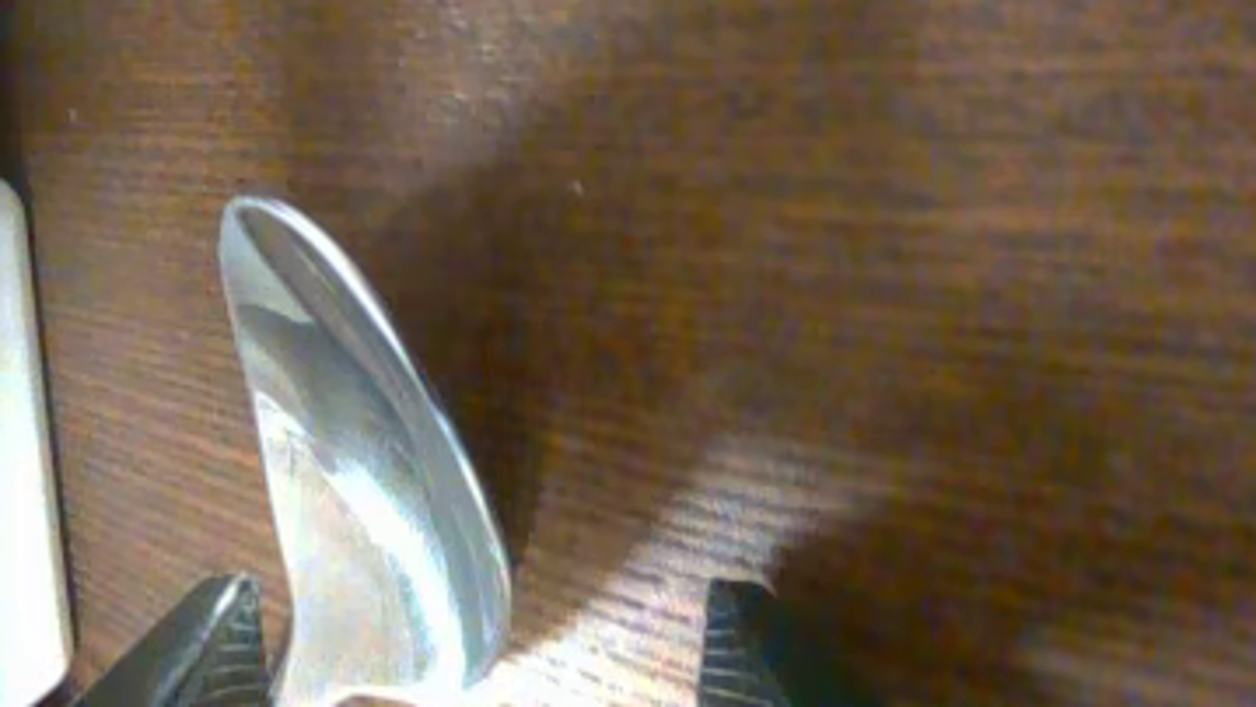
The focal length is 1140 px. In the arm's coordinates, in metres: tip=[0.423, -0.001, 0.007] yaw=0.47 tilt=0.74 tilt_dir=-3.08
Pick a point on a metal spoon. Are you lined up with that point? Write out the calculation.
Metal spoon: at (393, 551)
Going straight down, the gripper lands at: (588, 563)
Error right in the image ~ -0.020 m
Error up in the image ~ -0.002 m
Image right, in the arm's axes = (cos(yaw), sin(yaw)) = (cos(0.47), sin(0.47)) = (0.892, 0.453)
Image up, in the arm's axes = (-sin(yaw), cos(yaw)) = (-0.453, 0.892)
Move = error right * image right + error up * image up = -0.020 * (0.892, 0.453) + (-0.002) * (-0.453, 0.892) = (-0.017, -0.011) m
Target = tip + move = (0.423, -0.001) + (-0.017, -0.011) = (0.406, -0.012) m
Distance to move = sqrt((-0.017)**2 + (-0.011)**2) = 0.02025 m
Lined up (within 0.02 m)? 0.02025 >= 0.02, so no
